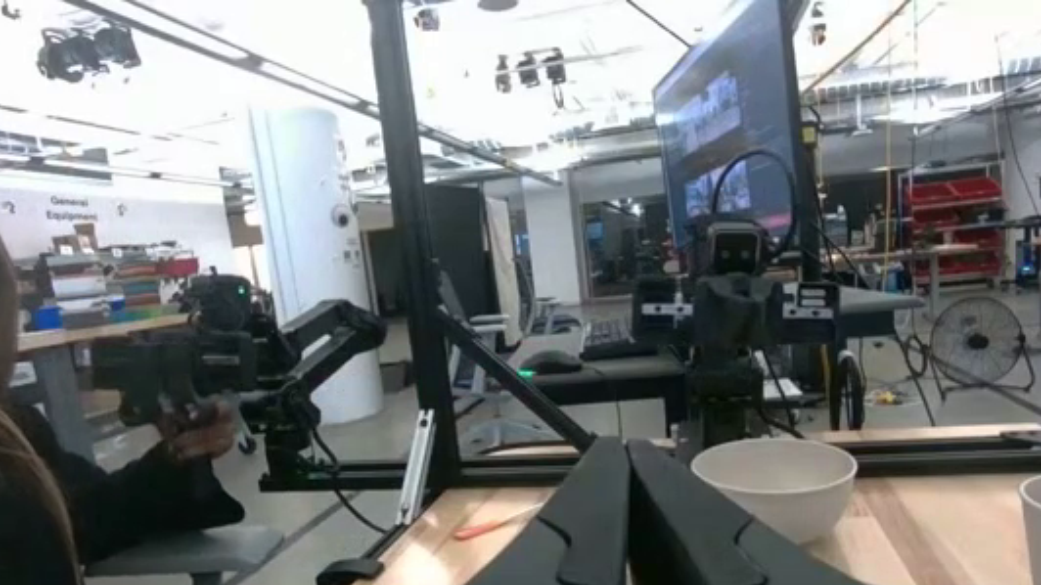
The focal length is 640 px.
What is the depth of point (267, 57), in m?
4.074
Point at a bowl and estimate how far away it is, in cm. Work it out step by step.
Location: (756, 470)
Edges: (732, 442), (843, 512)
Apparent span = sqrt((843 - 732)**2 + (512 - 442)**2) = 131 px
Real span ~ 12.8 cm
Depth = focal length * real span / apparent span = 640 * 12.8 / 131 = 62.5 cm
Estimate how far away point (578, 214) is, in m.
5.001
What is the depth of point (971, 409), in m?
3.417
